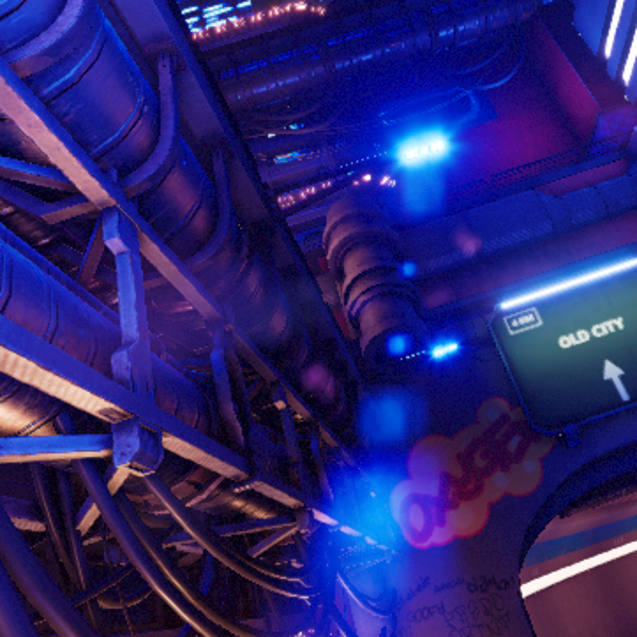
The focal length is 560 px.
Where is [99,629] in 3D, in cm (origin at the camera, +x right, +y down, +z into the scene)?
(-206, 301, 600)

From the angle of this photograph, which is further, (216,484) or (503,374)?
(503,374)

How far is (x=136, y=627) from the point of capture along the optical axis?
12486mm

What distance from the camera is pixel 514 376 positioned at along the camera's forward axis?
2184cm

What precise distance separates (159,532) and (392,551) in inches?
476

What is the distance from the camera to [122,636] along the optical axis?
1100 centimetres

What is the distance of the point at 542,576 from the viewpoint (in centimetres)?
3635

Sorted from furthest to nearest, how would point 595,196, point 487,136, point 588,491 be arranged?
1. point 487,136
2. point 595,196
3. point 588,491

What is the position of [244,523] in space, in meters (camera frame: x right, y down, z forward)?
(-0.99, 2.93, 8.50)

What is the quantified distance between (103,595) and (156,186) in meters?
4.49

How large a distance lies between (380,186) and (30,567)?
38.9m

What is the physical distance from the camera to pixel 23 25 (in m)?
4.69

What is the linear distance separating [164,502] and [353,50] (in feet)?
134

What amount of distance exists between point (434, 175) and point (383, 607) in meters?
30.5

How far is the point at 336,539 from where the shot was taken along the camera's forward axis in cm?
1331

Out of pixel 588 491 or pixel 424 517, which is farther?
pixel 588 491

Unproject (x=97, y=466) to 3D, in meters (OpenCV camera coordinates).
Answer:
(-1.88, 1.29, 5.38)

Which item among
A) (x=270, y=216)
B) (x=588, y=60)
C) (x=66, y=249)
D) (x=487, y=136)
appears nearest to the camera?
(x=66, y=249)

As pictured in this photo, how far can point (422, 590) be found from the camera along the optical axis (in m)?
20.1

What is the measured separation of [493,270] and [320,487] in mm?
18674

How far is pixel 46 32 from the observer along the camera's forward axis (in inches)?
185

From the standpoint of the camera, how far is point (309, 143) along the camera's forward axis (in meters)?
44.4

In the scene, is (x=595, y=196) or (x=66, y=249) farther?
(x=595, y=196)
